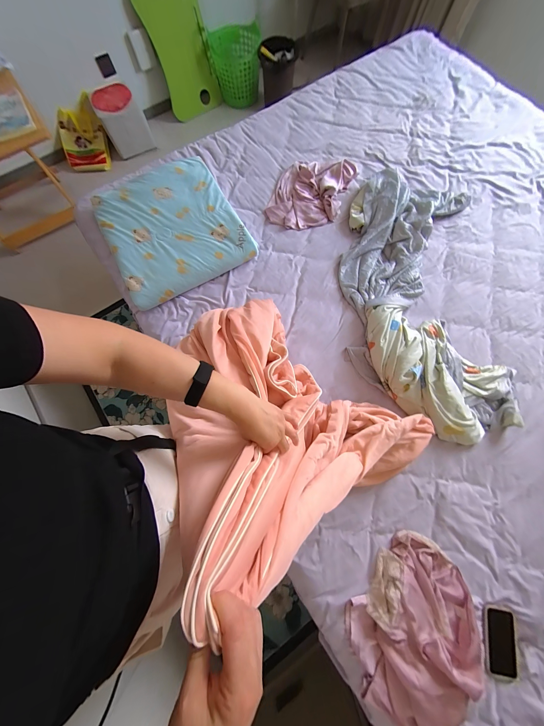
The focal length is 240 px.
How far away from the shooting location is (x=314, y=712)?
0.783 m

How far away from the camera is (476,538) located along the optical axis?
26.73 inches

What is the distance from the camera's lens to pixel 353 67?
48.85 inches

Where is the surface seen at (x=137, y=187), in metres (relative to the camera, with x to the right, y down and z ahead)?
(-0.472, -0.616, 0.846)

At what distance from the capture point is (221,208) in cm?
85.9

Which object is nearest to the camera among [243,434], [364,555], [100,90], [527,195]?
[243,434]

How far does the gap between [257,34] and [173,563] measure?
265.6 centimetres

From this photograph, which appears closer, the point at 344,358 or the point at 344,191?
the point at 344,358

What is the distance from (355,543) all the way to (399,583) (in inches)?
5.10

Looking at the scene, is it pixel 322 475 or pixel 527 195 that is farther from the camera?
pixel 527 195

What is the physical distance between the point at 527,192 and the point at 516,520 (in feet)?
4.154

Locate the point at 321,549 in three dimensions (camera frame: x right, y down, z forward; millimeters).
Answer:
(138, 523, 676)

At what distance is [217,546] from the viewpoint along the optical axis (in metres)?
0.276

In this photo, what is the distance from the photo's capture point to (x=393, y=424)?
0.677 meters

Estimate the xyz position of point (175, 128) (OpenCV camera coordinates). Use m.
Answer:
(-0.664, -1.608, 1.650)

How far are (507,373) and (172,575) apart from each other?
1.055 metres

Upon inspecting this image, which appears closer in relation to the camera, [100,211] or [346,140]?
[100,211]

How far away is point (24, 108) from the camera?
93.1 centimetres

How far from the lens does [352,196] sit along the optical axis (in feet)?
3.235

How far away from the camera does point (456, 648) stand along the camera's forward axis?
0.588 meters

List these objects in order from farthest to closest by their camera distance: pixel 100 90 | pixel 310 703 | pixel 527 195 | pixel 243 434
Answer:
pixel 100 90
pixel 527 195
pixel 310 703
pixel 243 434

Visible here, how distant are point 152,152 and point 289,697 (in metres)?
2.714

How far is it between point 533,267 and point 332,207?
2.629 ft
